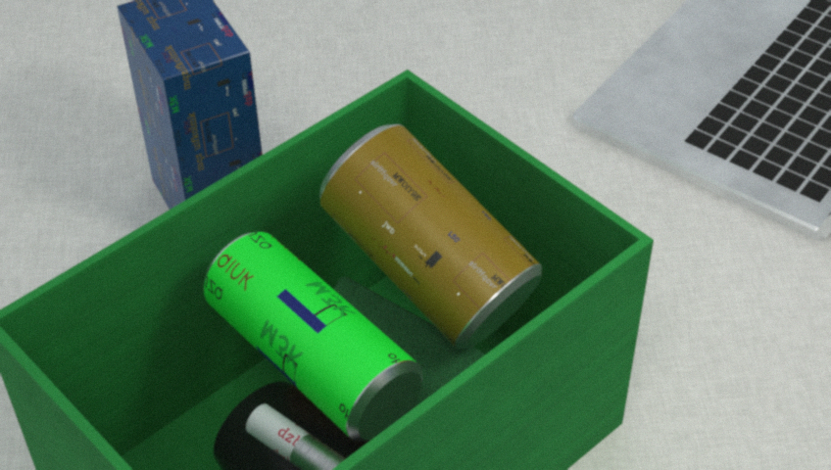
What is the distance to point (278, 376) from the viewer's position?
2.939ft

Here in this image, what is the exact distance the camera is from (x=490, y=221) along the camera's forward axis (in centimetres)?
75.6

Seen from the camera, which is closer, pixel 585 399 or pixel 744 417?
pixel 585 399

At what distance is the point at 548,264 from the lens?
832 mm

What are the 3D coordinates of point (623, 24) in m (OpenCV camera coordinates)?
(0.176, -0.177, 1.155)

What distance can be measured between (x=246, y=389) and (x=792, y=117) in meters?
0.472

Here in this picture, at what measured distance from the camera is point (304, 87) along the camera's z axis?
3.616ft

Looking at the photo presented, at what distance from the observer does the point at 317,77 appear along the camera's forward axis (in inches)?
43.72

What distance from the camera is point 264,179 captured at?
31.61 inches

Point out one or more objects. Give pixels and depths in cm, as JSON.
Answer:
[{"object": "box", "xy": [190, 93], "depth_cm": 87.6}]

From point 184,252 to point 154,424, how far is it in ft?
0.440

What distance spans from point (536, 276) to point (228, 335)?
21.9cm

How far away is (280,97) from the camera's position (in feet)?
3.589

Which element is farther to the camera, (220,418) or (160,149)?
(160,149)

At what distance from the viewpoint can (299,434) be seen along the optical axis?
2.405 ft

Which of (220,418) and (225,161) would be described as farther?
(225,161)

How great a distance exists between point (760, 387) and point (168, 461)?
1.255ft

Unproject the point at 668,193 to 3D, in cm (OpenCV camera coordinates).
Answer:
(18.8, -3.1, 101.5)
